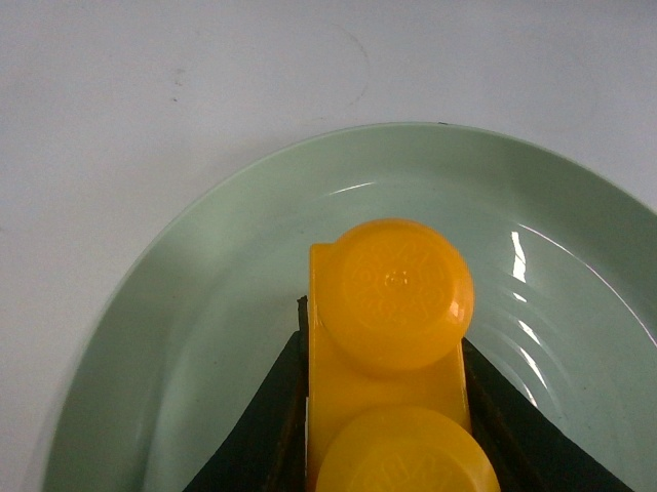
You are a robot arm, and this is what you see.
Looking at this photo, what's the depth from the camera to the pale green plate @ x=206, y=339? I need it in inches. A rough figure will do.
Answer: About 5 in from the camera.
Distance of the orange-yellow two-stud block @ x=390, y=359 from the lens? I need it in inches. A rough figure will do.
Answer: Depth: 3 in.
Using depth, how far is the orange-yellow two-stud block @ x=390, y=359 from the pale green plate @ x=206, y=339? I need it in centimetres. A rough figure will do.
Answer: 7 cm
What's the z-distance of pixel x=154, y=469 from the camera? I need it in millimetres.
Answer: Roughly 104 mm from the viewpoint.
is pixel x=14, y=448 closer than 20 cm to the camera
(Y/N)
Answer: Y.
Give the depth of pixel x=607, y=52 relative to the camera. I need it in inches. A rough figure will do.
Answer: It's about 7 in away.
